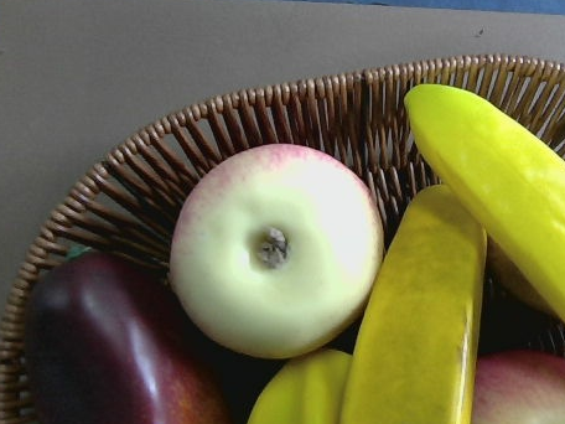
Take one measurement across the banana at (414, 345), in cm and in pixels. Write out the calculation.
Real span: about 3.8 cm
Opposite edges: (357, 340), (475, 352)
Span in the image = sqrt((475 - 357)^2 + (352 - 340)^2) = 119 px
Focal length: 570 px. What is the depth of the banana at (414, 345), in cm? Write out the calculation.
Distance = focal length * real span / span in the image = 570 * 3.8 / 119 = 18.2 cm
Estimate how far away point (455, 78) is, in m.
0.244
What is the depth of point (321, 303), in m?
0.190
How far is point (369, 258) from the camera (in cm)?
19.8
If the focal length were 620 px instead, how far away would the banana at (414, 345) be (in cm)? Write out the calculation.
Distance = focal length * real span / span in the image = 620 * 3.8 / 119 = 19.8 cm
